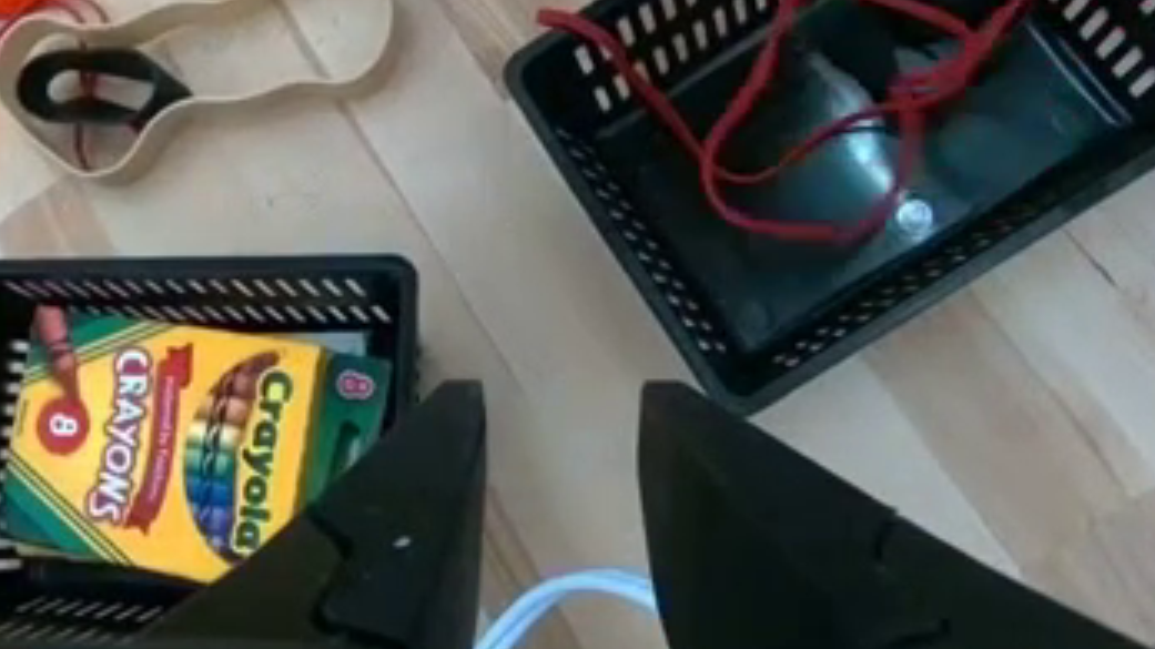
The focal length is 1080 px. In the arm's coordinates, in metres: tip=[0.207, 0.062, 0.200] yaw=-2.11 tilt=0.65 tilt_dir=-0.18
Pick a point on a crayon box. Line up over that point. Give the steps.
Crayon box: at (168, 444)
Spot straight below the gripper: (695, 474)
Error right in the image ≈ -0.148 m
Error up in the image ≈ 0.009 m
Image right, in the arm's axes = (cos(yaw), sin(yaw)) = (cos(-2.11), sin(-2.11)) = (-0.513, -0.858)
Image up, in the arm's axes = (-sin(yaw), cos(yaw)) = (0.858, -0.513)
Move = error right × image right + error up × image up = -0.148 × (-0.513, -0.858) + 0.009 × (0.858, -0.513) = (0.084, 0.122) m
Goal = tip + move = (0.207, 0.062) + (0.084, 0.122) = (0.291, 0.184) m
Distance to move = √(0.084² + 0.122²) = 0.148 m
Lined up to begin with (within 0.02 m)? 0.148 ≥ 0.02, so no
